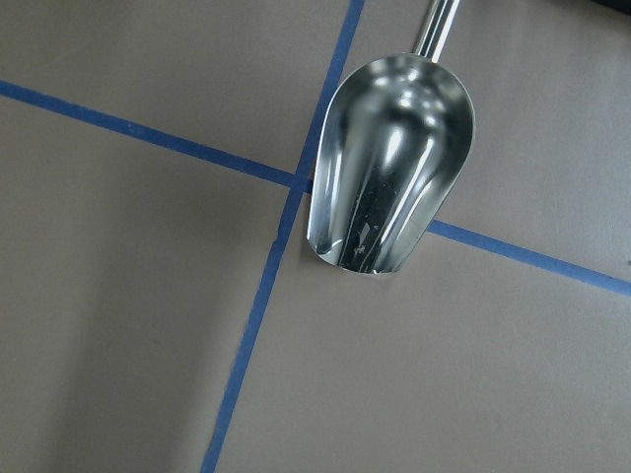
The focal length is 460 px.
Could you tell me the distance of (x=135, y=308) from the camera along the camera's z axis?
0.32 m

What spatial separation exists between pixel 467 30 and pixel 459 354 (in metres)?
0.24

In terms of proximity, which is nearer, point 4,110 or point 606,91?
point 4,110

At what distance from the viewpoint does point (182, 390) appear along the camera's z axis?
32.4cm

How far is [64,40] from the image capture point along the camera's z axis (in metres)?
0.32

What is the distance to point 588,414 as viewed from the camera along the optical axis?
344 mm

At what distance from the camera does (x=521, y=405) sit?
1.116ft

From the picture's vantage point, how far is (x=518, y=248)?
34.0cm

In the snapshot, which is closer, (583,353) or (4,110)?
(4,110)

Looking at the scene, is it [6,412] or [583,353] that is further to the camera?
[583,353]

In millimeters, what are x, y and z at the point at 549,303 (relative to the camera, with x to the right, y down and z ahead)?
(175, 51, 342)

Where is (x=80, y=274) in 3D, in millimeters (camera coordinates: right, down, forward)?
(-166, 28, 319)

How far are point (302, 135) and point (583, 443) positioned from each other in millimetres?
314

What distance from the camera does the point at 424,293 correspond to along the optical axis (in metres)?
0.34

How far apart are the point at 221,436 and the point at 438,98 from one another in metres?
0.28

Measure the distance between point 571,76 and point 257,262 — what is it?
27.3 cm

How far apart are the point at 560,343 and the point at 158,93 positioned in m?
0.35

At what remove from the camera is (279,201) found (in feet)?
1.08

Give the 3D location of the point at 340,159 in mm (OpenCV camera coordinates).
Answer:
(16, -51, 305)

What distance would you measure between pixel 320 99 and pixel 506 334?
221 millimetres

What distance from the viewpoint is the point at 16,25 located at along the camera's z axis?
0.32m
